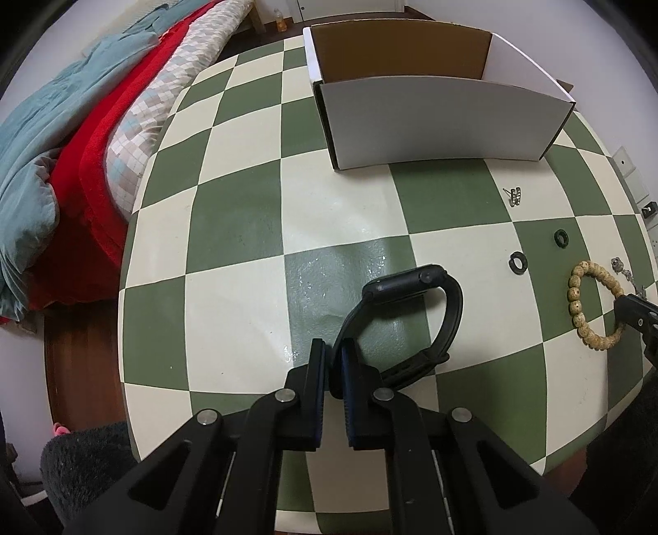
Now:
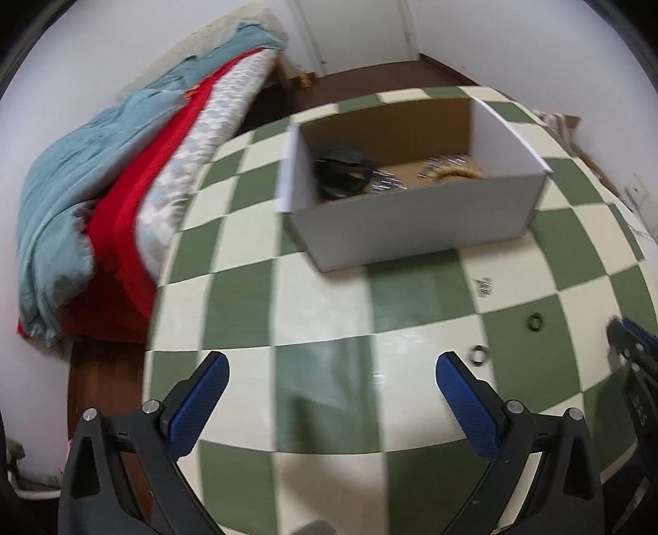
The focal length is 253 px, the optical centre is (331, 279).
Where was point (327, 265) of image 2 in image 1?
[347, 160]
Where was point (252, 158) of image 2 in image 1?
[238, 77]
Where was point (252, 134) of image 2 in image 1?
[235, 58]
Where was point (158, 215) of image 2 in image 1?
[129, 143]
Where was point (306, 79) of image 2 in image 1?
[282, 23]
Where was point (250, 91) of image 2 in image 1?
[227, 29]
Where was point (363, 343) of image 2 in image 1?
[398, 245]
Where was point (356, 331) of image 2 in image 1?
[387, 230]
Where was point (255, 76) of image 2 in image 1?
[232, 17]
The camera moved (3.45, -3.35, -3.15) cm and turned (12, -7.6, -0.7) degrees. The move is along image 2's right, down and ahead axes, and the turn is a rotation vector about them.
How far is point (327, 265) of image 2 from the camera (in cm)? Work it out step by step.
In image 1: (347, 160)
Lens distortion: too large to triangulate
Depth: about 19.3 cm
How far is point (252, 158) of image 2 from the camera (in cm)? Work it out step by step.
In image 1: (238, 77)
Lens distortion: too large to triangulate
Depth: about 32.9 cm
